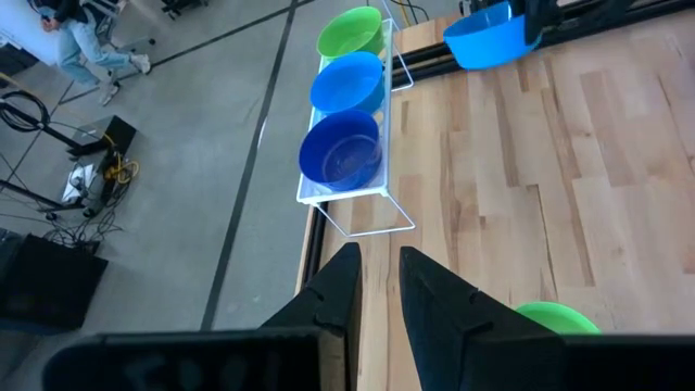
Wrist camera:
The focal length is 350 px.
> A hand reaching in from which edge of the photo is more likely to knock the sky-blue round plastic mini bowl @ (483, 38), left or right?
Right
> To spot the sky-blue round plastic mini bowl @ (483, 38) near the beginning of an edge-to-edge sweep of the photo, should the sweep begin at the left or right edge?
Right
